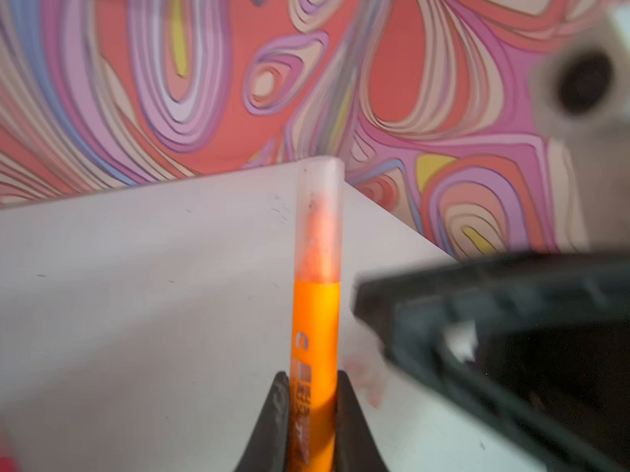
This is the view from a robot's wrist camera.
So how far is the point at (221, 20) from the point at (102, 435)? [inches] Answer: 22.9 in
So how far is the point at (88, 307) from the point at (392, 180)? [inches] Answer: 27.9 in
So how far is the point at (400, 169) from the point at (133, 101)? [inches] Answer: 24.4 in
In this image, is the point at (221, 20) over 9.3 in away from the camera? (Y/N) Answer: Y
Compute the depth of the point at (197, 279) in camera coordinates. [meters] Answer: 0.384 m
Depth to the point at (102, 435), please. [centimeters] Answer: 23.2 cm
